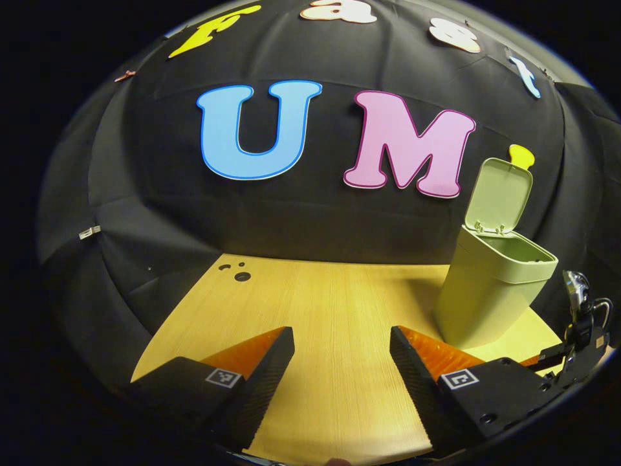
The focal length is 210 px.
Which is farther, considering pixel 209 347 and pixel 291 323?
pixel 291 323

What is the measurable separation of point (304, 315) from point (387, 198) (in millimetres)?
422

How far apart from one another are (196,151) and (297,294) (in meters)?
0.547

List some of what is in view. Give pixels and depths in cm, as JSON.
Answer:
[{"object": "garbage bin", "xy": [490, 285], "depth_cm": 25.3}]

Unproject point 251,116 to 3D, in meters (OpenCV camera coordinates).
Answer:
(-0.159, -0.327, 0.431)

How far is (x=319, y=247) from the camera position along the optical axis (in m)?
0.662

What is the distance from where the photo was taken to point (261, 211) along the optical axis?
608 mm

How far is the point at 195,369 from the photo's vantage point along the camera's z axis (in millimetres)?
68

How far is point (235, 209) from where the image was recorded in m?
0.608

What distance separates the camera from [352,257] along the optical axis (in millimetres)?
673

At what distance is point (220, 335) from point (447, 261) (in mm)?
762

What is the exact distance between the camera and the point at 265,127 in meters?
0.448

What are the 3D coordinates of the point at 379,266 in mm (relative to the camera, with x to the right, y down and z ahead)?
(247, 140, 711)

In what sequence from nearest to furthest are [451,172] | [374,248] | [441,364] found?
1. [441,364]
2. [451,172]
3. [374,248]

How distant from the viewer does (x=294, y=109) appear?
42.0 centimetres

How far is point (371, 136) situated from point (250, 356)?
537 mm

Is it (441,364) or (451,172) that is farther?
(451,172)

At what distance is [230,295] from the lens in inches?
21.40
